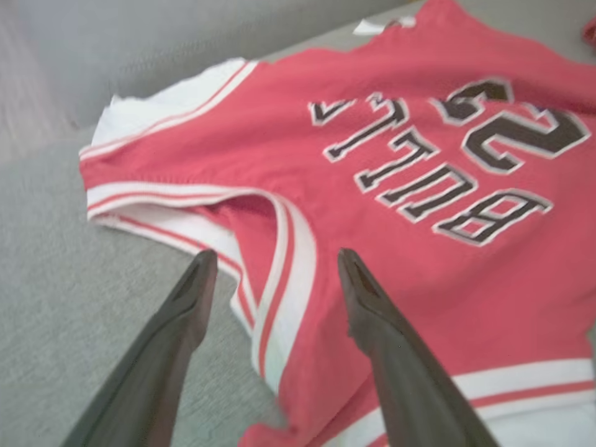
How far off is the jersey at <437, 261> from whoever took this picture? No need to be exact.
Looks like 17 centimeters.
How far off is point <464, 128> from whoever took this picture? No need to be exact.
Looks like 23 centimeters.
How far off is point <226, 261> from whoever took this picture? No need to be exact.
Looks like 18 centimeters.
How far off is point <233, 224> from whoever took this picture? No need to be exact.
Looks like 19 centimeters.
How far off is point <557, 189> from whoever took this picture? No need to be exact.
Looks like 20 centimeters.
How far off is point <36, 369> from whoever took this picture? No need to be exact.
Looks like 14 centimeters.
